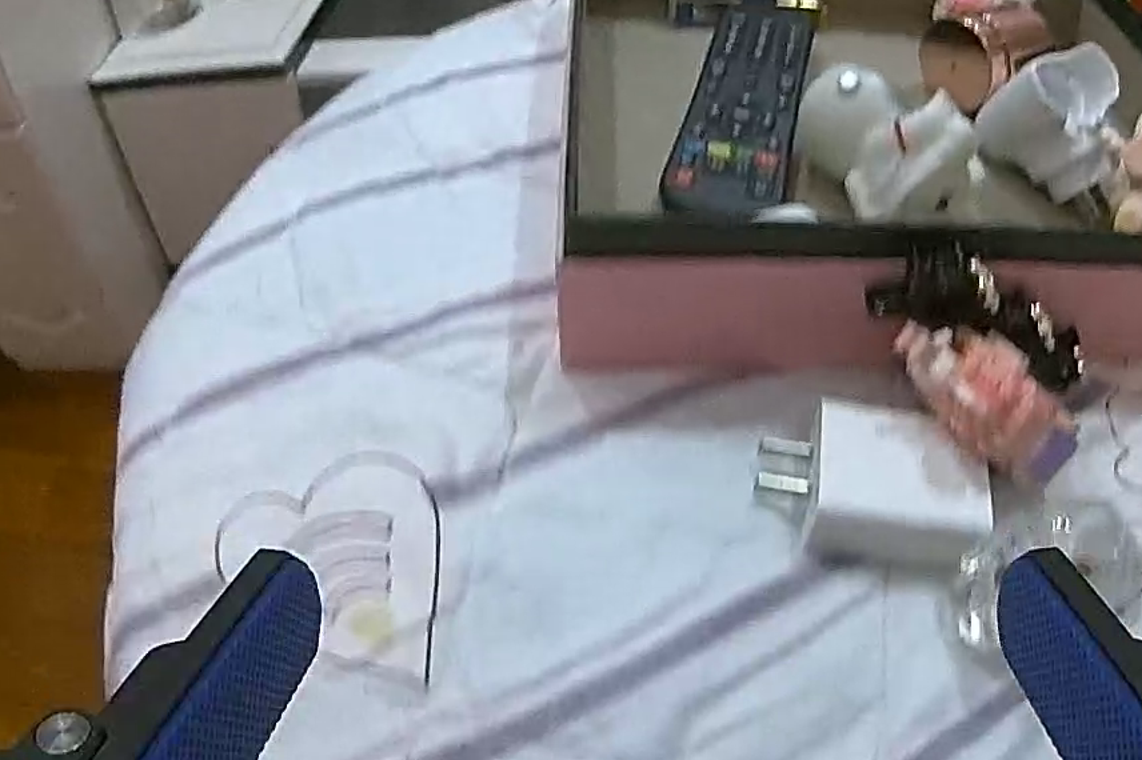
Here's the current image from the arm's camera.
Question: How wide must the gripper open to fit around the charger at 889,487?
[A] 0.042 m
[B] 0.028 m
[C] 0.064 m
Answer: A

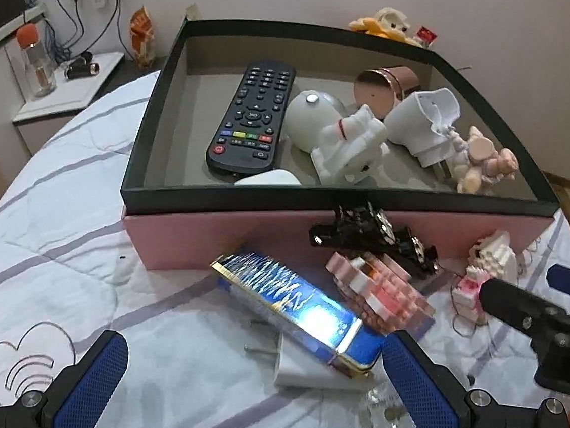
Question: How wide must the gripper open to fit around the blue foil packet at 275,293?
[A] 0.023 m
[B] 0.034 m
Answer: A

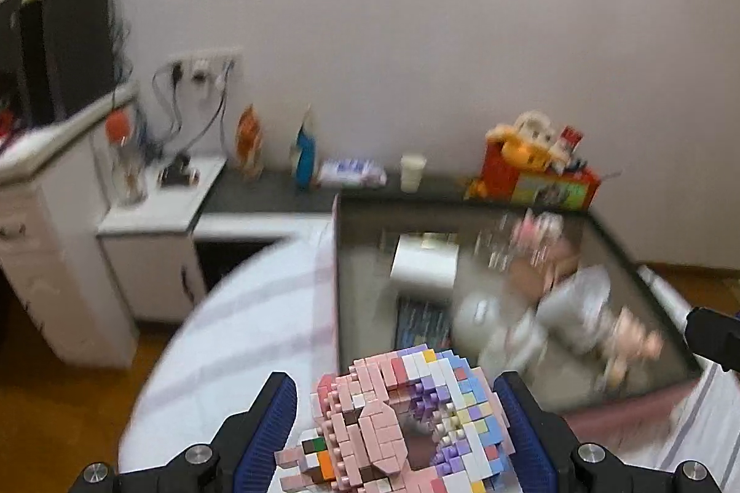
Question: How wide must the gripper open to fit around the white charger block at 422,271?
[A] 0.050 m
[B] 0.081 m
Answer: A

